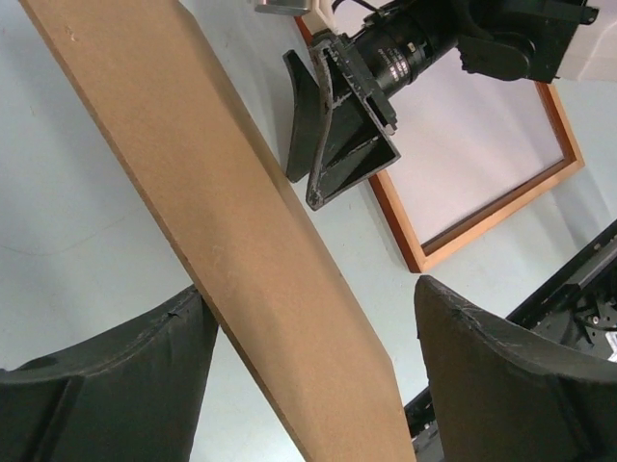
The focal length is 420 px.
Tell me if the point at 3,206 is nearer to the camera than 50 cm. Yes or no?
Yes
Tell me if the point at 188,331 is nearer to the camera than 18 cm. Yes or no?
Yes
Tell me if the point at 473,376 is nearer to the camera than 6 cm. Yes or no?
No
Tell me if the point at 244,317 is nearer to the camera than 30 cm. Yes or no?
Yes
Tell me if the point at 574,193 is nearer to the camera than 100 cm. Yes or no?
Yes
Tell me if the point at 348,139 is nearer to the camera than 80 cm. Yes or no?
Yes
